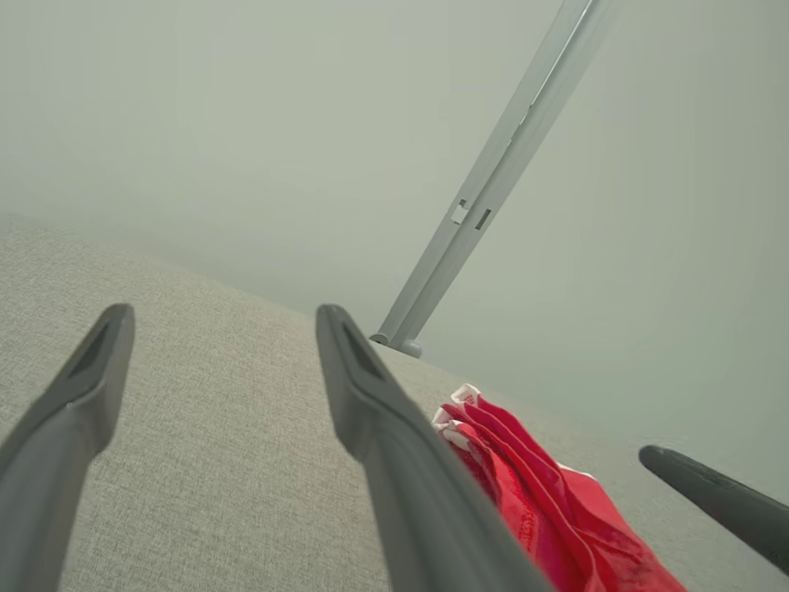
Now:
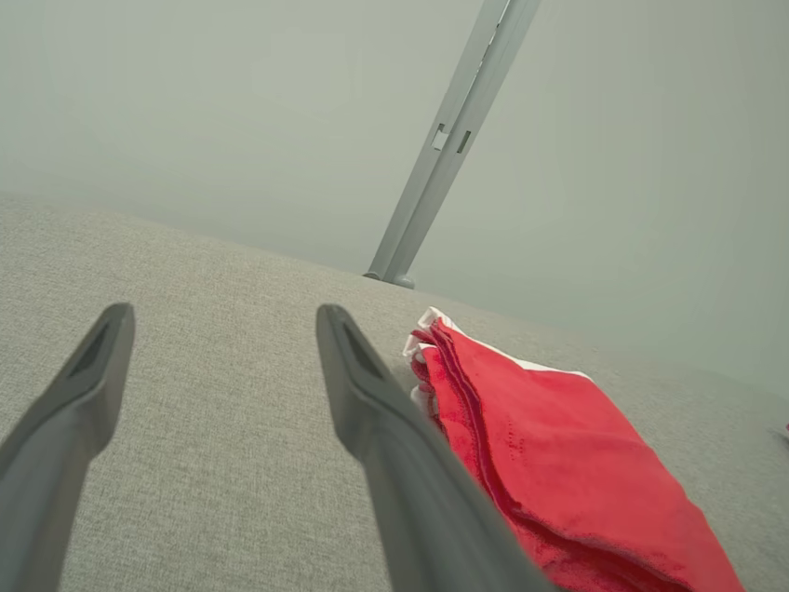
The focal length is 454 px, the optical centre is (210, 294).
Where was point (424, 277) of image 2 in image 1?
[432, 347]
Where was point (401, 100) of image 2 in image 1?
[426, 174]
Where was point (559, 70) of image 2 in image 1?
[582, 162]
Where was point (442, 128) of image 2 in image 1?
[463, 204]
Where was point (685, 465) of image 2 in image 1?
[681, 576]
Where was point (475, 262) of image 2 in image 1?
[484, 336]
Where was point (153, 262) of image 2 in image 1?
[178, 309]
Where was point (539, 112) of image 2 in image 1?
[559, 199]
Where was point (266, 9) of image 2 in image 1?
[307, 75]
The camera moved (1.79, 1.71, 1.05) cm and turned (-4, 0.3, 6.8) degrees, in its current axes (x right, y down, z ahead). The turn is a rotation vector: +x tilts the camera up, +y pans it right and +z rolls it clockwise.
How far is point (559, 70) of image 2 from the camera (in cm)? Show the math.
In image 1: (582, 162)
Lens distortion: too large to triangulate
Depth by eye ≈ 63.6 cm
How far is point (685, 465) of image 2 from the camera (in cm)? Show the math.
In image 1: (681, 576)
Lens distortion: too large to triangulate
Depth by eye ≈ 30.6 cm
